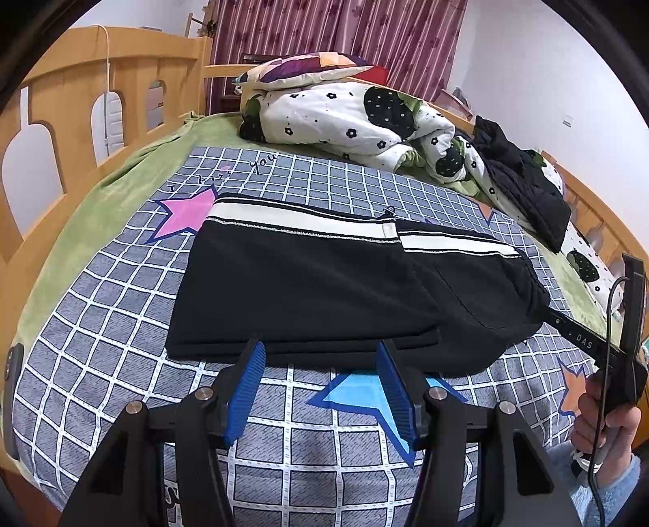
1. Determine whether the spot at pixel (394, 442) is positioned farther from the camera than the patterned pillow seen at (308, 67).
No.
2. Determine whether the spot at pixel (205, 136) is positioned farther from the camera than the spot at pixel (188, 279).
Yes.
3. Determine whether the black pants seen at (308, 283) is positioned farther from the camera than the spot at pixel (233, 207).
No.
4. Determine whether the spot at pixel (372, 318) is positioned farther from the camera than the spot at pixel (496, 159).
No.
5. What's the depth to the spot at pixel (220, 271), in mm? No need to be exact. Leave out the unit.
264
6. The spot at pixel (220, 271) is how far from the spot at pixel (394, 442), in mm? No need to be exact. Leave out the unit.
249
